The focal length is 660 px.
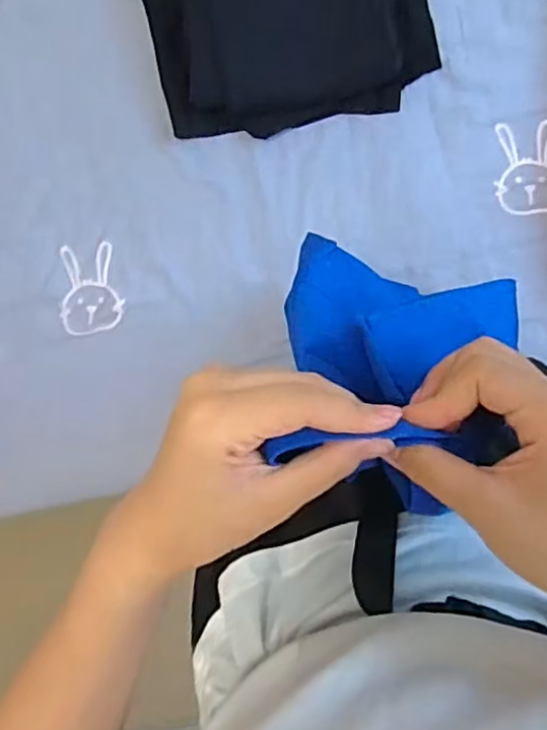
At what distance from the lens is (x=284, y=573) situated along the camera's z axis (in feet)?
1.435

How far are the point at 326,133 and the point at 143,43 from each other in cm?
26.2

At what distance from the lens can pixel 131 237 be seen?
2.880ft

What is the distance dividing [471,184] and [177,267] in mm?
400

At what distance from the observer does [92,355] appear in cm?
90.2

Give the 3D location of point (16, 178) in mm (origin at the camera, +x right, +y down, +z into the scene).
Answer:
(-347, -257, 898)

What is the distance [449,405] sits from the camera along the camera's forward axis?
0.270 m

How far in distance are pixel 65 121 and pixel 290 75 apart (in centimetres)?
31.6

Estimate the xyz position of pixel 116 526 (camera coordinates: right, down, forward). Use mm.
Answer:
(-67, 68, 304)

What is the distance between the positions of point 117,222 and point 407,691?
71.3 centimetres

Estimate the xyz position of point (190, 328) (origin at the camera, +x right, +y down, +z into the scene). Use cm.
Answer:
(-10.8, -5.2, 88.0)

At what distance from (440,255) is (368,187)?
0.422ft

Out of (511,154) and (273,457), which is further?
(511,154)

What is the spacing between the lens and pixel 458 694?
0.300m

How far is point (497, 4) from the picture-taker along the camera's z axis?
75.4cm

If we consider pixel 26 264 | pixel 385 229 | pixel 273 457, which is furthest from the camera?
pixel 26 264

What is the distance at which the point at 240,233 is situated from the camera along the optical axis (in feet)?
2.807

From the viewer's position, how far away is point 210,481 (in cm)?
26.4

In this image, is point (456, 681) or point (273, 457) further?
point (456, 681)

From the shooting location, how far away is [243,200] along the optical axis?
84.9 centimetres

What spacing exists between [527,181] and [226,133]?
391 millimetres

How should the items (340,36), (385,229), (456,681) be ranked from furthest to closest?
(385,229) > (340,36) > (456,681)

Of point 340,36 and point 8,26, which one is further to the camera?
point 8,26
